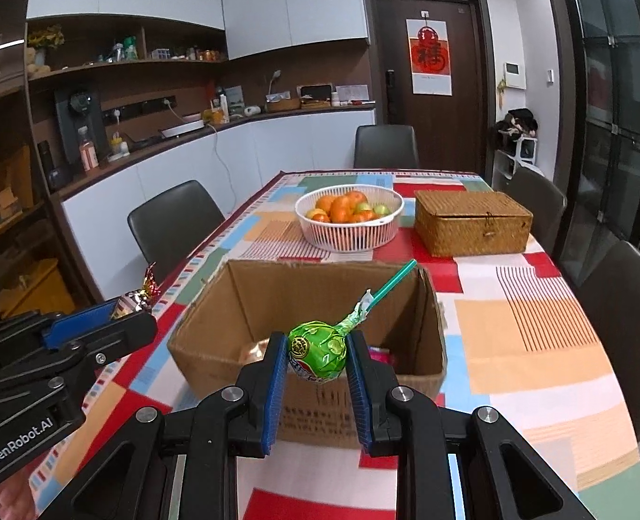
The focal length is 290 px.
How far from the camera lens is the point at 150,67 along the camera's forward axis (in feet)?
3.935

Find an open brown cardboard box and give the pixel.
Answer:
(312, 314)

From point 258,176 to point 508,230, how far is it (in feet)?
6.199

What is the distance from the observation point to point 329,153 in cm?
196.6

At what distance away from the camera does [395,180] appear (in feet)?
3.383

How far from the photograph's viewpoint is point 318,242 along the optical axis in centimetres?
62.3

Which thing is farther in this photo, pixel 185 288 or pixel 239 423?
pixel 185 288

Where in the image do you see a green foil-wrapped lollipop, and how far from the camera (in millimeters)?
[318, 353], 101 millimeters

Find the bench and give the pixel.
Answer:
(547, 360)

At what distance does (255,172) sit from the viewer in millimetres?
2046

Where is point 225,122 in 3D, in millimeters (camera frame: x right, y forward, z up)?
(-617, 1671, 897)

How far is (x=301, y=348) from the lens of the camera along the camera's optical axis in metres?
0.103

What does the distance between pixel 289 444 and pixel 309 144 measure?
197.4cm

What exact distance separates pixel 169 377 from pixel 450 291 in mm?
478

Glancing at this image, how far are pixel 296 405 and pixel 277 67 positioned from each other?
7.755 feet

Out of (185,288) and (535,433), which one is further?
(185,288)

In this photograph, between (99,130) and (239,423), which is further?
(99,130)

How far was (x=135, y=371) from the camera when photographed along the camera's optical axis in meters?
0.368

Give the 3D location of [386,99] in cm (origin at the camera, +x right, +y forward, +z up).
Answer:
(53.7, 203.8, 129.4)

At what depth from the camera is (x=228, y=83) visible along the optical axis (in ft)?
6.637
